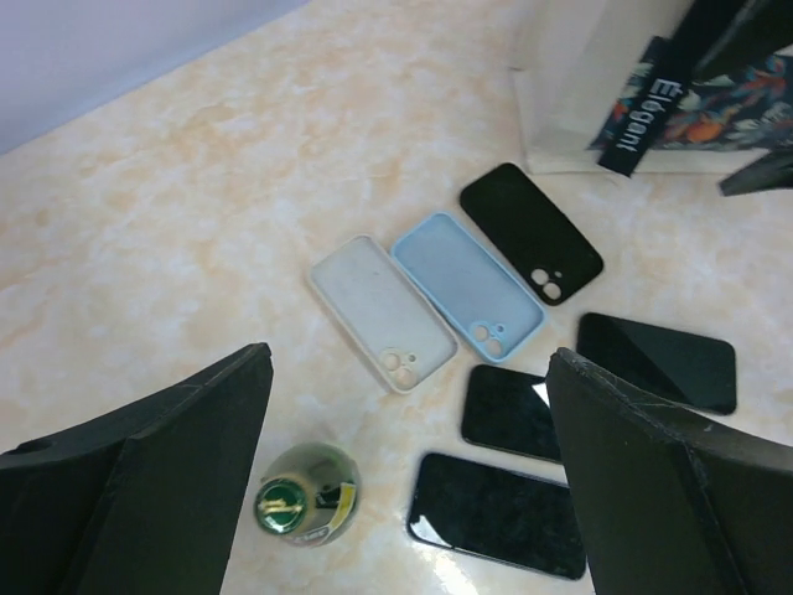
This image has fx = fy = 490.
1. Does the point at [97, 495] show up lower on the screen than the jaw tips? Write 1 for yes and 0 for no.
1.
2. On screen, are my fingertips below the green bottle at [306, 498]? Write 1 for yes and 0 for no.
0.
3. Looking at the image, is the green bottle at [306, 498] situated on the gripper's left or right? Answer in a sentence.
The side of the gripper that the green bottle at [306, 498] is on is the left.
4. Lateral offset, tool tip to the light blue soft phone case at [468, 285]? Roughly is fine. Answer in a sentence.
Centering the tool tip on the light blue soft phone case at [468, 285] calls for a sideways translation of 0.06 metres right.
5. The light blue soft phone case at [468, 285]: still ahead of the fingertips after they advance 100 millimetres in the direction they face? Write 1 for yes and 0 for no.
1
